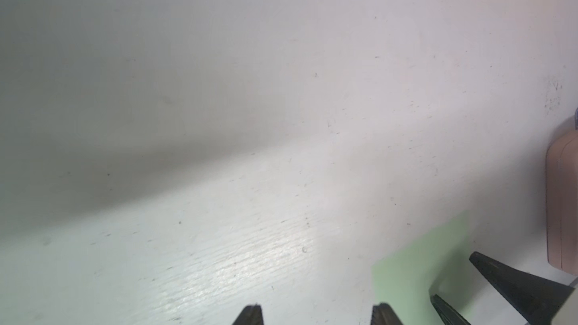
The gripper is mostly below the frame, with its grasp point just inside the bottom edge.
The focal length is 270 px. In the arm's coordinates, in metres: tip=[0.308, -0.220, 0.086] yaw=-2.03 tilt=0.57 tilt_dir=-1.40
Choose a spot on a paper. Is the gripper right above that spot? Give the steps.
Paper: pixel (417, 260)
Going straight down, the gripper lands at: (260, 235)
Gap right in the picture ≈ 0.139 m
Gap up in the picture ≈ -0.048 m
Picture right, in the arm's axes = (cos(yaw), sin(yaw)) = (cos(-2.03), sin(-2.03)) = (-0.443, -0.896)
Picture up, in the arm's axes = (-sin(yaw), cos(yaw)) = (0.896, -0.443)
Move = gap right × picture right + gap up × picture up = 0.139 × (-0.443, -0.896) + (-0.048) × (0.896, -0.443) = (-0.105, -0.103) m
New position = tip + move = (0.308, -0.220) + (-0.105, -0.103) = (0.203, -0.323) m
Length of the move = √((-0.105)² + (-0.103)²) = 0.147 m
Lined up (within 0.02 m)? 0.147 ≥ 0.02, so no
